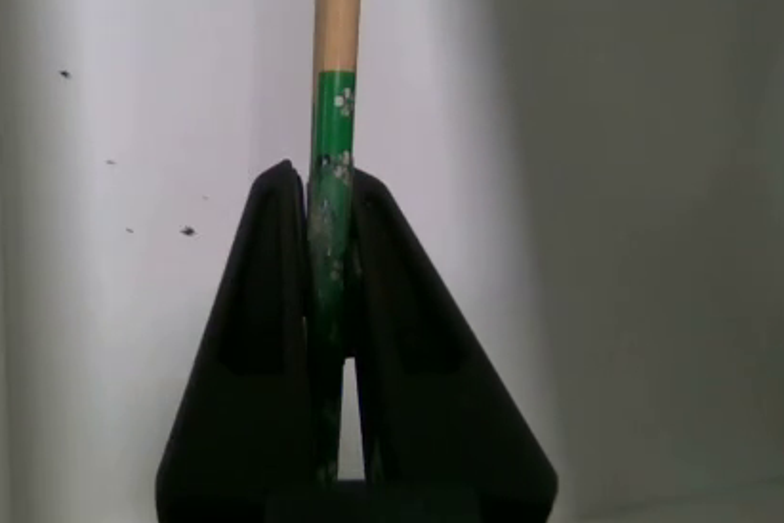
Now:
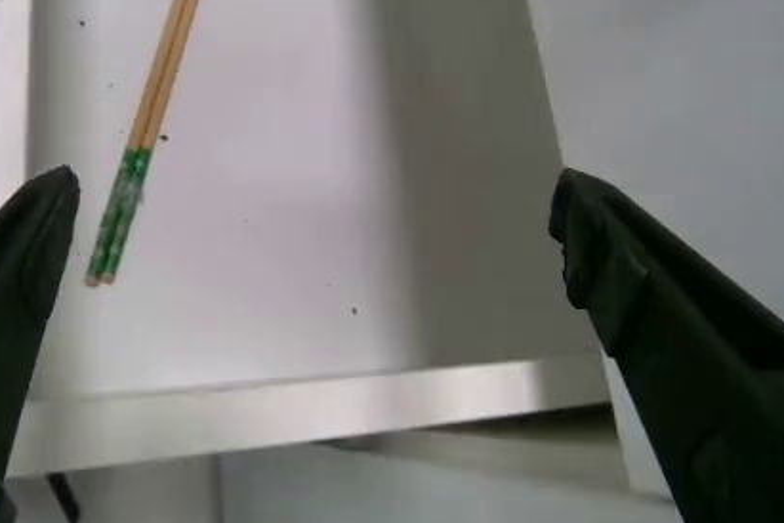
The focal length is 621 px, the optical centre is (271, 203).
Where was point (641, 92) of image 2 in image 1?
out of view
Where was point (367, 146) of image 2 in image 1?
[486, 206]
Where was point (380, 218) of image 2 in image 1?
[509, 315]
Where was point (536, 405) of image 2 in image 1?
out of view
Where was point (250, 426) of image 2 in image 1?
out of view
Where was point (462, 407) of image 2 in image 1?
out of view
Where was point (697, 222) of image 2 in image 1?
out of view
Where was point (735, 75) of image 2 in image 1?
out of view
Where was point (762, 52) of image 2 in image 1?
out of view
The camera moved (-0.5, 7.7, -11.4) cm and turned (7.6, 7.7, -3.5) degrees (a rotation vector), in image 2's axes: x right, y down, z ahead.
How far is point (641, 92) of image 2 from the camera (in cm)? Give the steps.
Same point in image 1: out of view, so can't triangulate
Depth by eye ≈ 17.6 cm
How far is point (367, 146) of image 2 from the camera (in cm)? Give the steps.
Same point in image 1: (486, 206)
Lens distortion: small
Corrected for the turn = (486, 206) rotated by (-7.6, -7.7, 3.5) degrees = (395, 298)
Disparity in y = 298 - 146 = 152 px
Pixels from centre = 298 - 203 = 95 px
Depth = (focal length × move down - pixels from centre × move ahead) / disparity = (621 × 7.7 - 95 × (-11.4)) / 152 = (4781.7 - (-1083)) / 152 = 5864.7 / 152 = 38.6 cm
